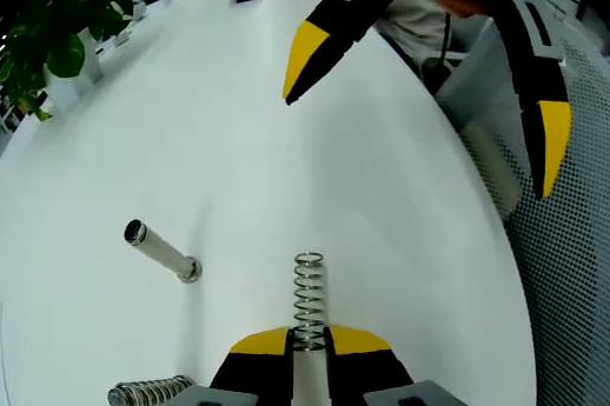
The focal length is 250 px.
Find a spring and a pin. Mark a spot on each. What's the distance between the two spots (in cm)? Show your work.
Spring: pixel (307, 297), depth ≈ 13.1 cm
Pin: pixel (161, 252), depth ≈ 11.0 cm
Offset across the image ≈ 7.8 cm
Depth offset = 13.1 - 11.0 = 2.1 cm
Straight-line distance = √(offset across the image² + depth offset²) = √(7.8² + 2.1²) = 8.1 cm
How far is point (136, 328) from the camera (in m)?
0.125
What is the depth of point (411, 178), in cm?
16.9
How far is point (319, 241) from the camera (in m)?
0.150
